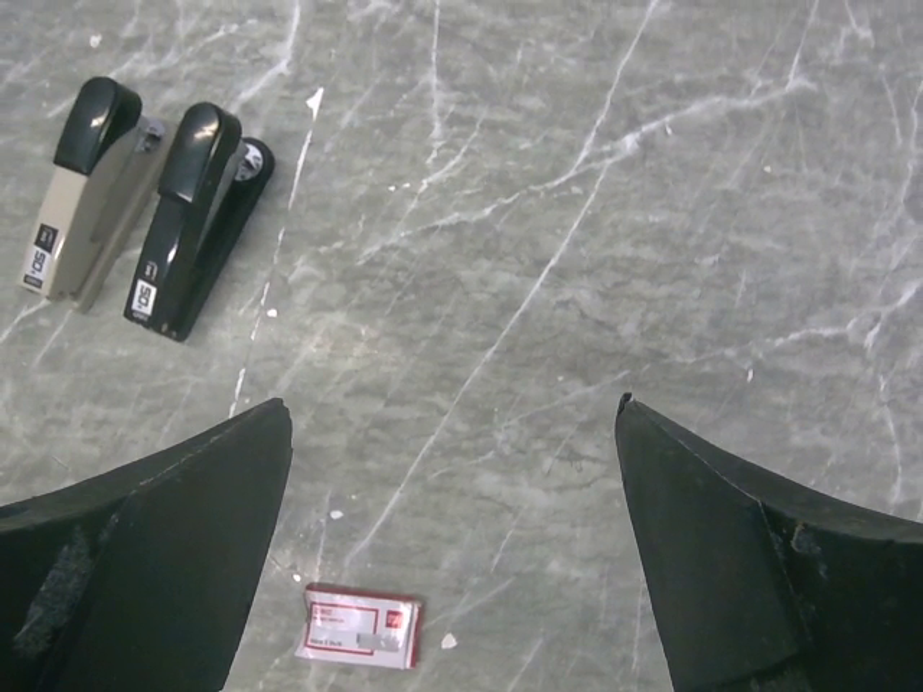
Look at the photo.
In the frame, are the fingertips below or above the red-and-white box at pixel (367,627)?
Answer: Above
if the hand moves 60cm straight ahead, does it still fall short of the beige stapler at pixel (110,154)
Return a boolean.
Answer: False
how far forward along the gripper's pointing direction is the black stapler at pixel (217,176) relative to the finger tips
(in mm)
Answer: 226mm
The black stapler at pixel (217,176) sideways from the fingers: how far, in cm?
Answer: Left: 15.8cm
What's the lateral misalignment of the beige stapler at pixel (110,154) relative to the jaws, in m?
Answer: Left: 0.230m
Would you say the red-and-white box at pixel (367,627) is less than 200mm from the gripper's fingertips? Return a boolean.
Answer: False
